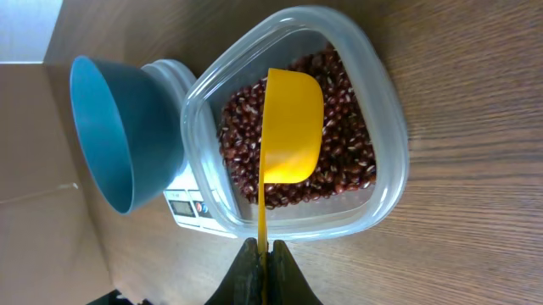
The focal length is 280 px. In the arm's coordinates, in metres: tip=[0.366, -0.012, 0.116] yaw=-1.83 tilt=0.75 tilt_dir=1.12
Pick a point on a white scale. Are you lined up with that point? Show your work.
White scale: at (193, 217)
Spot straight below the gripper: (376, 178)
Error right in the picture ≈ -0.244 m
Error up in the picture ≈ -0.133 m
Picture right, in the arm's axes = (cos(yaw), sin(yaw)) = (cos(-1.83), sin(-1.83)) = (-0.256, -0.967)
Picture up, in the arm's axes = (-sin(yaw), cos(yaw)) = (0.967, -0.256)
Move = error right × picture right + error up × picture up = -0.244 × (-0.256, -0.967) + (-0.133) × (0.967, -0.256) = (-0.066, 0.270) m
Goal = tip + move = (0.366, -0.012) + (-0.066, 0.270) = (0.300, 0.258) m
Length of the move = √((-0.066)² + 0.270²) = 0.278 m
Lined up (within 0.02 m)? 0.278 ≥ 0.02, so no
